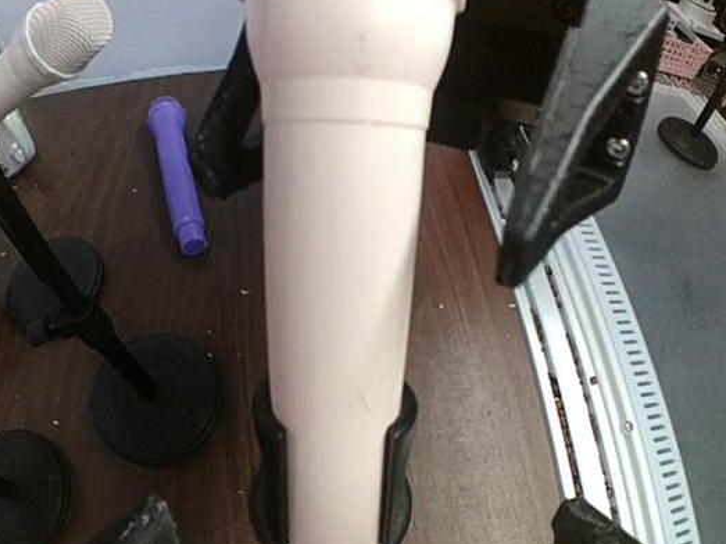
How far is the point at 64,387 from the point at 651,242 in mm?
626

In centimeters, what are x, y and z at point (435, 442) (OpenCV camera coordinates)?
(5.6, 13.0, 34.1)

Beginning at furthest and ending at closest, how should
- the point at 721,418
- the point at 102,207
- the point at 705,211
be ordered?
1. the point at 705,211
2. the point at 102,207
3. the point at 721,418

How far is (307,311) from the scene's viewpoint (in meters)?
0.092

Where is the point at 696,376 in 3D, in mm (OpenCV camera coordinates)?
(331, 101, 376)

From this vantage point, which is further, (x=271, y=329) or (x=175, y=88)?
(x=175, y=88)

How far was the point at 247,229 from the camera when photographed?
0.450 m

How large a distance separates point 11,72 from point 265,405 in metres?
0.237

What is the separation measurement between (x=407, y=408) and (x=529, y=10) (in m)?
0.112

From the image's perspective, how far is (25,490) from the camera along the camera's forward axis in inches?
10.62

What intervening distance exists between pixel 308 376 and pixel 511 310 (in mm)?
351

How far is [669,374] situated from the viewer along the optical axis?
378 mm

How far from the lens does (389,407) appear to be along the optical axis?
0.103 m

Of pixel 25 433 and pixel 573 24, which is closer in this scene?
pixel 573 24

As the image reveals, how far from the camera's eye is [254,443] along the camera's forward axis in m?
0.332

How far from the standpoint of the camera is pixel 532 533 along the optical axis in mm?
299

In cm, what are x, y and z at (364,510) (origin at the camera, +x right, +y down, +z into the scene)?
(0.0, 6.0, 10.8)

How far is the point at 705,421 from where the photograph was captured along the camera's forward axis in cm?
34.9

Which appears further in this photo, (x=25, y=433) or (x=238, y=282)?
(x=238, y=282)

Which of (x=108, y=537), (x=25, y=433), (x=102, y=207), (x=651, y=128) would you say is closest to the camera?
(x=108, y=537)

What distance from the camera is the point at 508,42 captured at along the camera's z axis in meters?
0.131

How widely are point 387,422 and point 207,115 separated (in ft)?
0.288

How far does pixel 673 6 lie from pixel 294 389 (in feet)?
4.650
